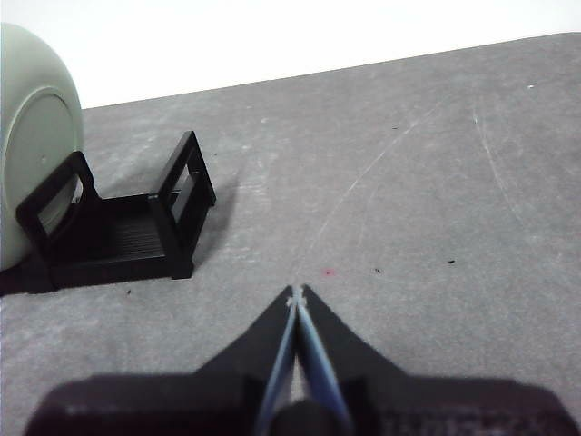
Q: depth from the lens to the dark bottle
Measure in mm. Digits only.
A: no dark bottle visible
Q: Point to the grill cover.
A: not in frame
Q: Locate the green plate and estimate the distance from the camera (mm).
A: x=32, y=136, 313 mm
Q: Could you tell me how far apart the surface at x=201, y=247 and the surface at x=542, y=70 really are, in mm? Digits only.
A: 533
